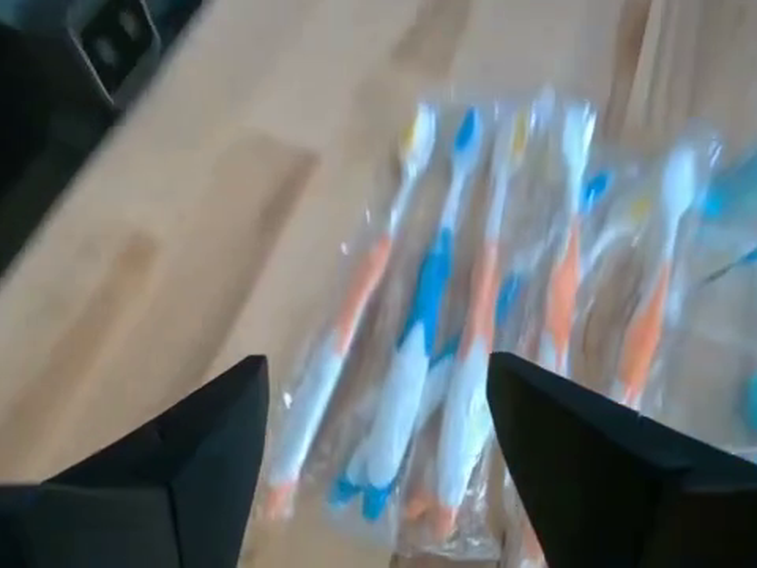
[request] The toothbrush at pixel column 319, row 381: nearer than 39 millimetres to the end effector's fingertips?
Options: No | Yes
[reply] No
